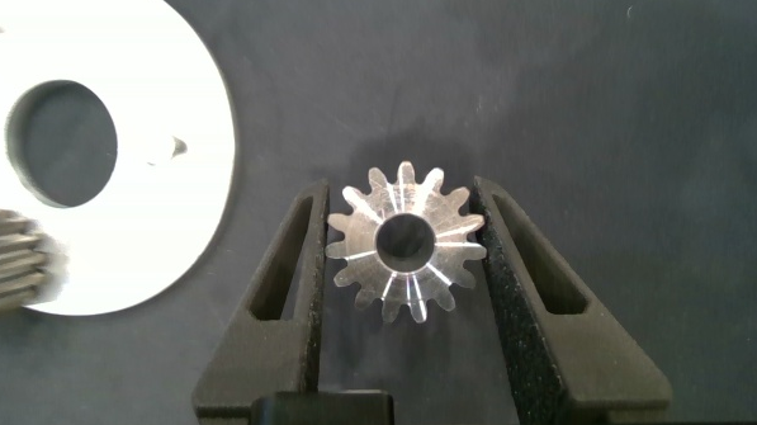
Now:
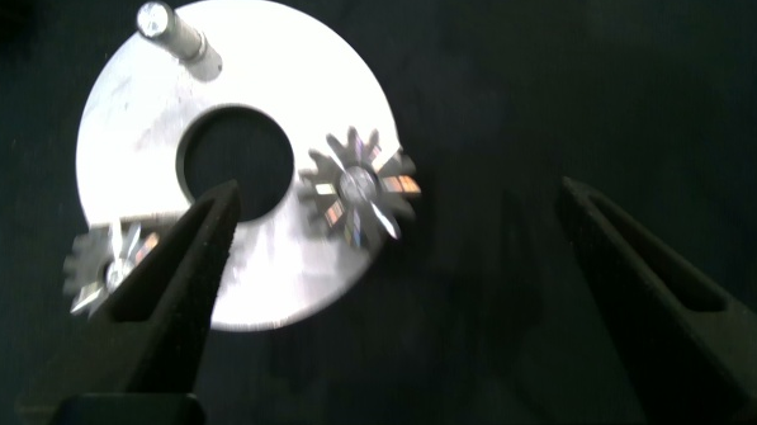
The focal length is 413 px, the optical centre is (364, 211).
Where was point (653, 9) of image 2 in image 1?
out of view
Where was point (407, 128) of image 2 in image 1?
[239, 83]
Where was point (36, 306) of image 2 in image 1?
out of view
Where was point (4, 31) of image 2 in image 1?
out of view
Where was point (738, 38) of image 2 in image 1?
out of view
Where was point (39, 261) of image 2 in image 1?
out of view
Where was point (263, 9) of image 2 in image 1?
out of view
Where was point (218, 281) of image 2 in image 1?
on the gripper
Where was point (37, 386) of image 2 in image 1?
on the gripper
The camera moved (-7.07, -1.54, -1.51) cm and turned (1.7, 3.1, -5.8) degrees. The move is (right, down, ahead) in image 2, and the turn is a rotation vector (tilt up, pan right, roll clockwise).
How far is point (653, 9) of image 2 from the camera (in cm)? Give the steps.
In image 1: out of view, so can't triangulate
Depth by eye ≈ 16.7 cm
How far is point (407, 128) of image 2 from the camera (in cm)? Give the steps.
In image 1: (239, 83)
Lens distortion: small
With the camera's turn undone = (239, 83) rotated by (-1.7, -3.1, 5.8) degrees = (229, 81)
Shift in x = 229 - 407 = -178 px
Pixels from centre = 229 - 364 = -135 px
Depth = (focal length × move right - pixels from centre × move ahead) / shift = (413 × (-7.07) - (-135) × (-1.51)) / (-178) = (-2919.91 - 203.85) / (-178) = -3123.76 / (-178) = 17.5 cm
